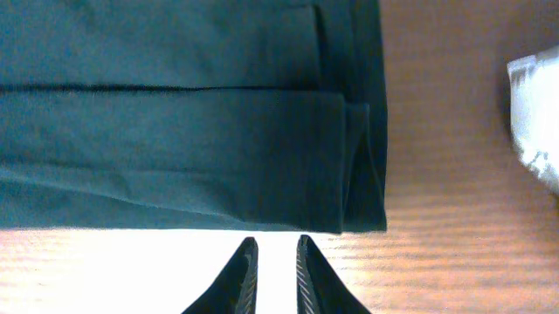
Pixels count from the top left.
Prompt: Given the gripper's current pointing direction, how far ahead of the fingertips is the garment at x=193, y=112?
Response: 0.049 metres.

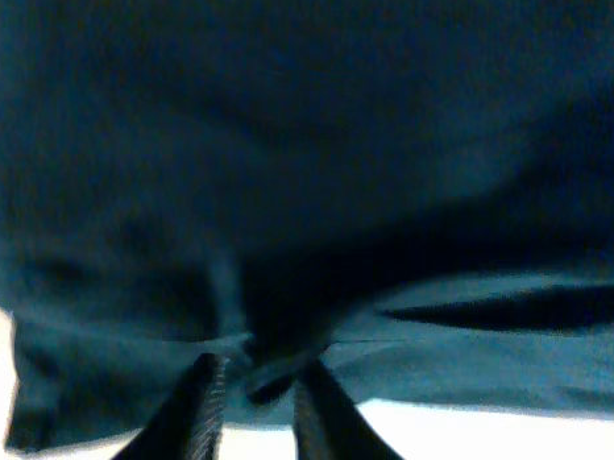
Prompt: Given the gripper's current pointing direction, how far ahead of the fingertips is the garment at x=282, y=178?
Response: 0.020 metres.

